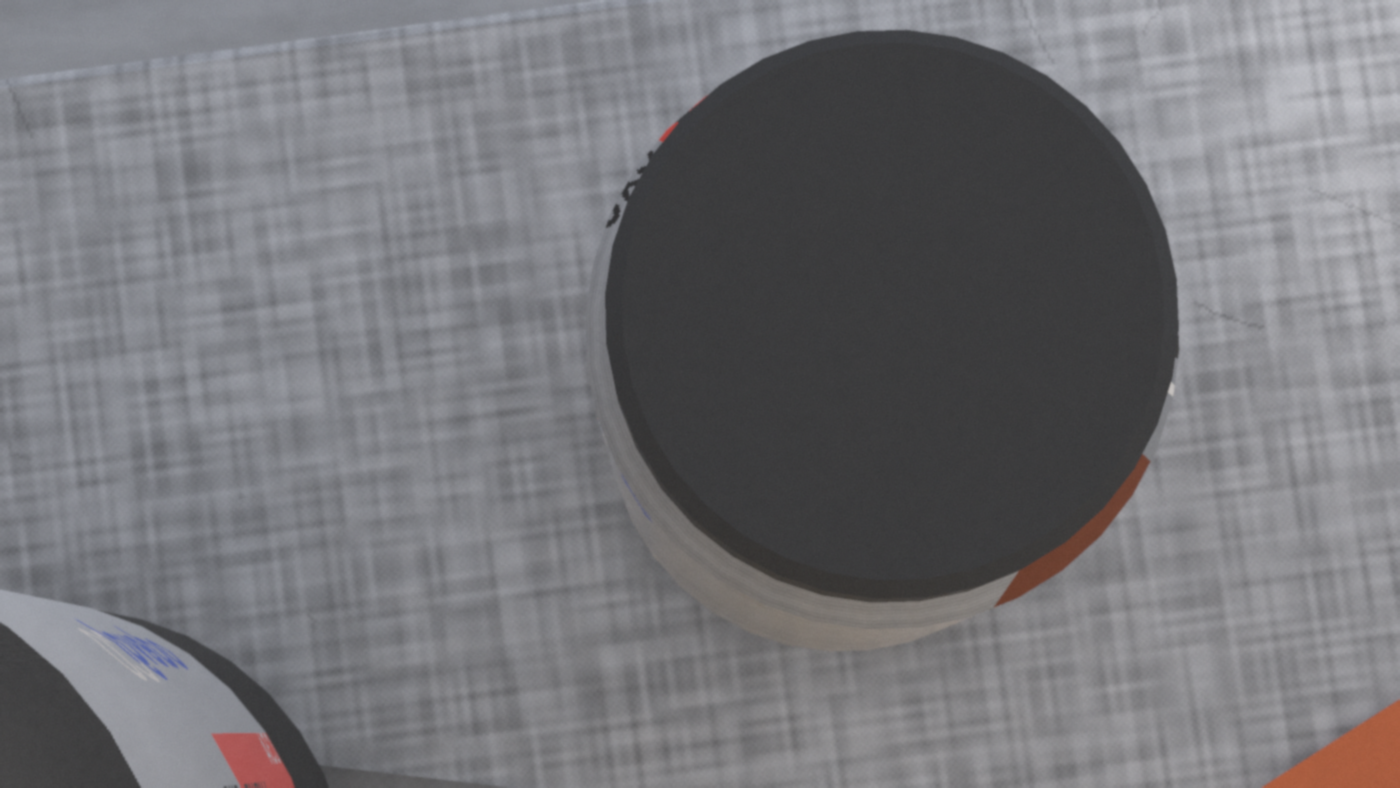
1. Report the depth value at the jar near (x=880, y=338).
34.9 centimeters
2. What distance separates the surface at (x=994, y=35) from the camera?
48.4 centimeters
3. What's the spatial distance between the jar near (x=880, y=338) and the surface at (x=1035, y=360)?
1.8 centimeters
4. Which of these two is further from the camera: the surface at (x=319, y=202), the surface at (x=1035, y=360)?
the surface at (x=319, y=202)
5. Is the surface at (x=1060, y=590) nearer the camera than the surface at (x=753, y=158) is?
no
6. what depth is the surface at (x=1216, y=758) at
47.2 centimeters
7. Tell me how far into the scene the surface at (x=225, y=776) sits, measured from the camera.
37.4 centimeters
